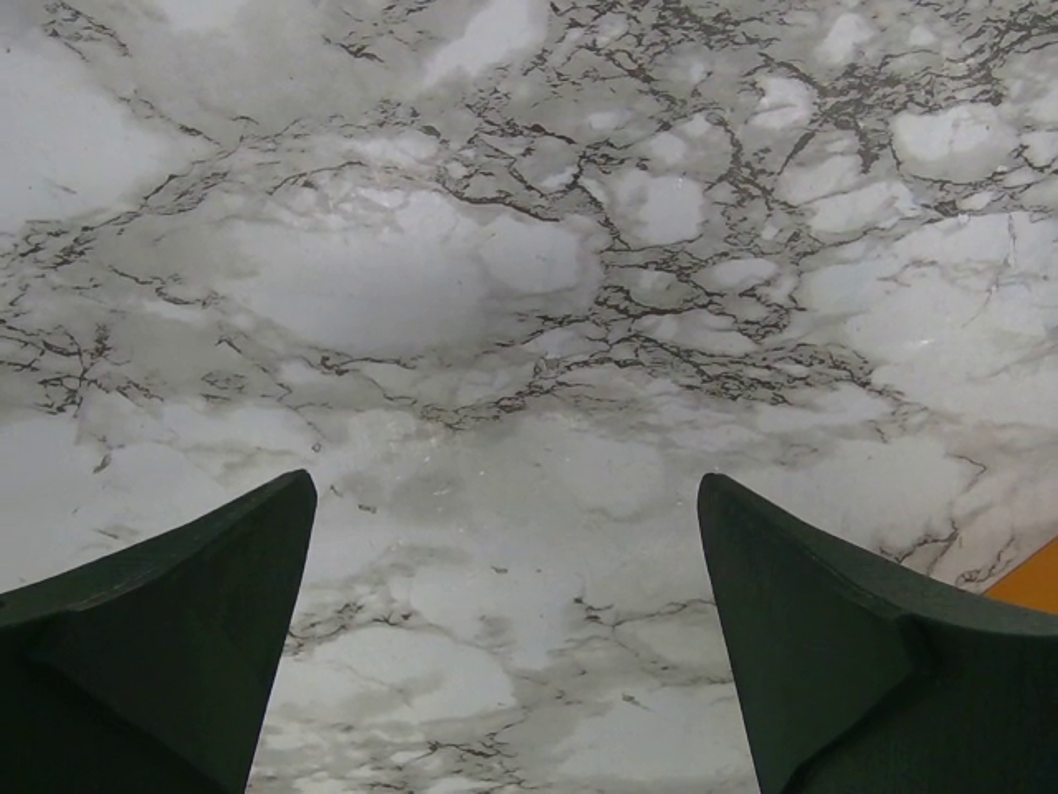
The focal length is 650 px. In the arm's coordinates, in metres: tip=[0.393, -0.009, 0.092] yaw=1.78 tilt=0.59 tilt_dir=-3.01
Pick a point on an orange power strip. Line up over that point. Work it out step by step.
Orange power strip: pixel (1030, 586)
Going straight down, the gripper lands at: (502, 398)
Gap right in the image ≈ 0.203 m
Gap up in the image ≈ -0.077 m
Image right, in the arm's axes = (cos(yaw), sin(yaw)) = (cos(1.78), sin(1.78)) = (-0.208, 0.978)
Image up, in the arm's axes = (-sin(yaw), cos(yaw)) = (-0.978, -0.208)
Move = gap right * image right + gap up * image up = 0.203 * (-0.208, 0.978) + (-0.077) * (-0.978, -0.208) = (0.033, 0.215) m
New position = tip + move = (0.393, -0.009) + (0.033, 0.215) = (0.426, 0.206) m
Length of the move = sqrt(0.033^2 + 0.215^2) = 0.218 m
Already lined up (within 0.02 m)? 0.218 >= 0.02, so no
